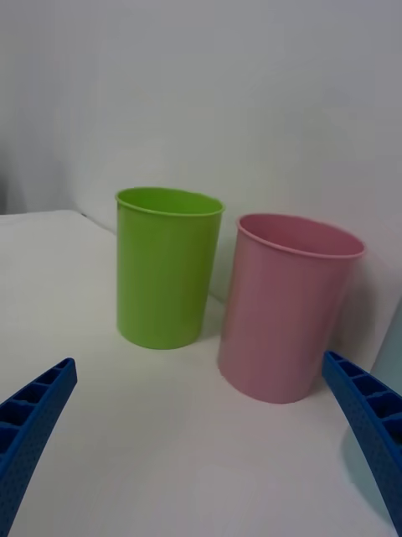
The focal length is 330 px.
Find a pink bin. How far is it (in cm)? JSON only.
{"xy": [289, 310], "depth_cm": 38.6}
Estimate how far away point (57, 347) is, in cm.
48.8
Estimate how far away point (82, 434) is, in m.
0.36
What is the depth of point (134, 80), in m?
0.73
